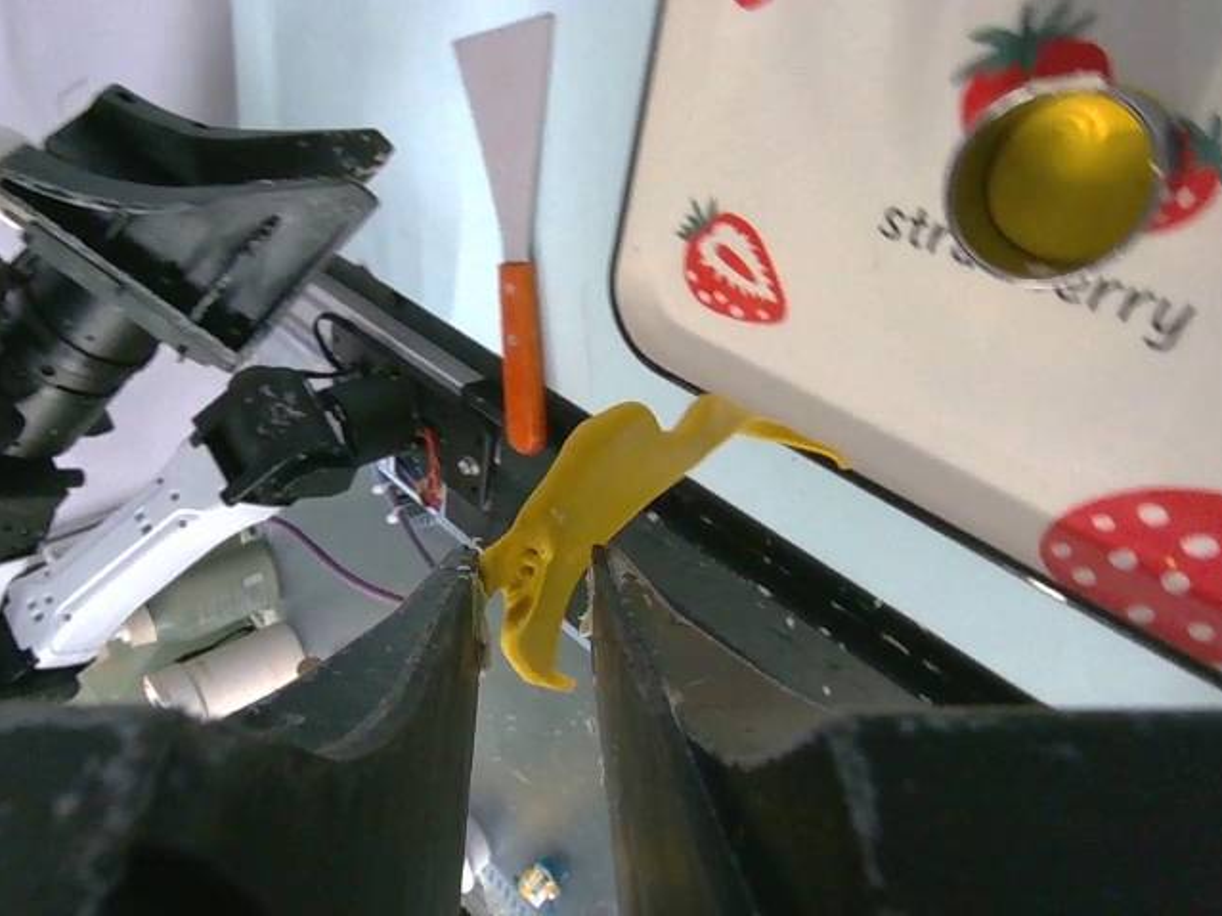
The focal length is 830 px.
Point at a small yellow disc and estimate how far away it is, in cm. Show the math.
Position in the image: (1075, 169)
Endpoints: (999, 148), (1147, 207)
Span in the image = √((1147 − 999)² + (207 − 148)²) = 159 px
True span ≈ 4.9 cm
Distance from the camera = focal length × true span / span in the image = 830 × 4.9 / 159 = 25.6 cm
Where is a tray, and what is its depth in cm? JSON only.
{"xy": [1091, 417], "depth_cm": 29.2}
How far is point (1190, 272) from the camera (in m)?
0.258
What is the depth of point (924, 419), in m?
0.338
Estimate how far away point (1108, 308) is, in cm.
27.8
